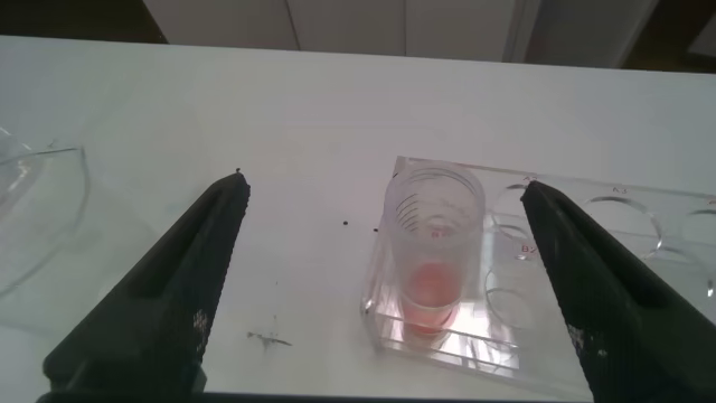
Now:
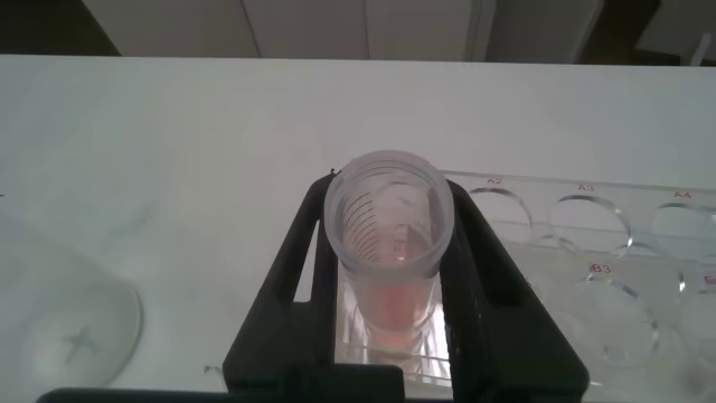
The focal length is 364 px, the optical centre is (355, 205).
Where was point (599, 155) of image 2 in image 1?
[634, 159]
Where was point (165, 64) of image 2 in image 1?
[218, 55]
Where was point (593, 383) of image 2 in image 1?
hidden
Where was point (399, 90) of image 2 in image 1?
[438, 88]
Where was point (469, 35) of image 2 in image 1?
[509, 35]
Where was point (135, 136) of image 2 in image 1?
[190, 121]
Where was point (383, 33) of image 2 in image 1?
[421, 30]
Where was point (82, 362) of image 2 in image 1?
hidden
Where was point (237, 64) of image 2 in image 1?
[285, 58]
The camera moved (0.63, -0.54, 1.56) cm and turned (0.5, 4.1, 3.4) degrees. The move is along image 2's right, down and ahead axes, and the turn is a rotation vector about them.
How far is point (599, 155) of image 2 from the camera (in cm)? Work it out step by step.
In image 1: (634, 159)
Lens distortion: small
Without the rotation = (634, 159) rotated by (-0.5, -4.1, -3.4) degrees = (592, 150)
Shift in x = 592 - 599 = -7 px, too small to triangulate
Estimated depth ~ 23.9 cm
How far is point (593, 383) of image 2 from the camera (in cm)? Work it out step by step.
In image 1: hidden, so can't triangulate
Estimated depth ~ 16.8 cm
